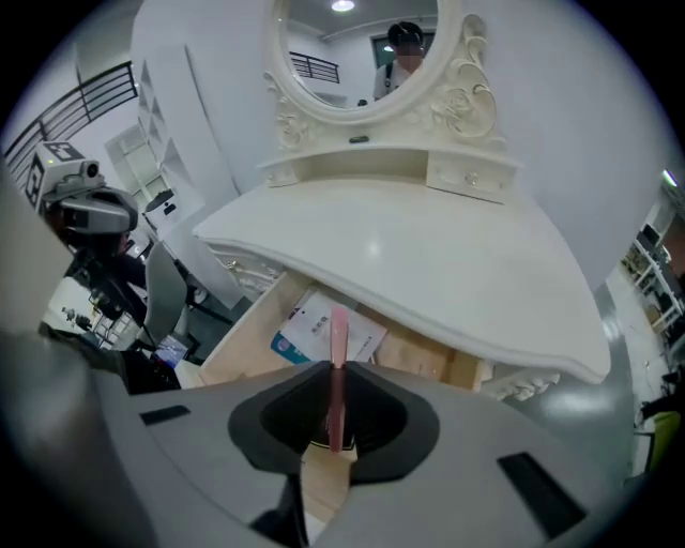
what is distance of the spot at pixel [386, 305] to the camera -> About 0.137 meters.
Who's farther from the camera here, the spot at pixel [252, 260] or the spot at pixel [371, 276]? -> The spot at pixel [252, 260] is more distant.
I need to know: is the spot at pixel [215, 274] over 2 meters from the camera? -> No.
Please compute the straight-line distance between the spot at pixel [371, 276] and the spot at pixel [366, 142]. -> I'd say 0.409 meters.
How far is the spot at pixel [365, 347] from where the picture was taken? -> I'd estimate 0.235 meters.
